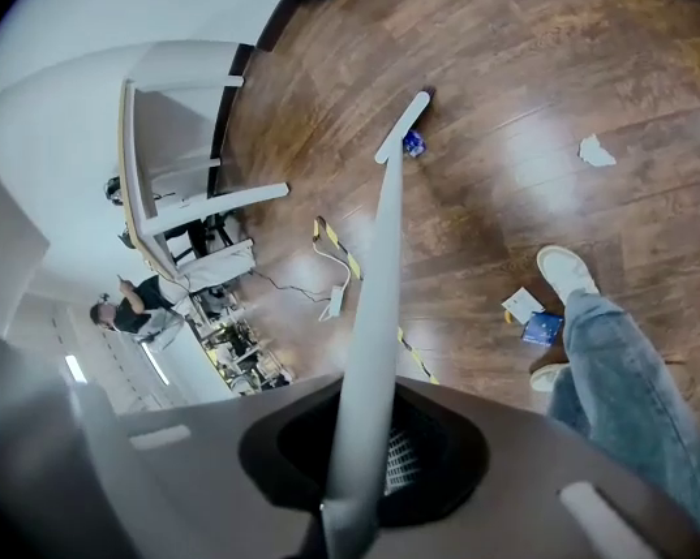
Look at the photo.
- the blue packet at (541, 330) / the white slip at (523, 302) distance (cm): 11
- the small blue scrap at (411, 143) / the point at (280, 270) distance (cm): 129
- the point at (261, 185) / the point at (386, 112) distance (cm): 100
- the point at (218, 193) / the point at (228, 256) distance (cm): 93
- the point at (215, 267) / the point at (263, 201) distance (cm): 84
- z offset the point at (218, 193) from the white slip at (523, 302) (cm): 154
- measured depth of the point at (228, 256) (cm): 169
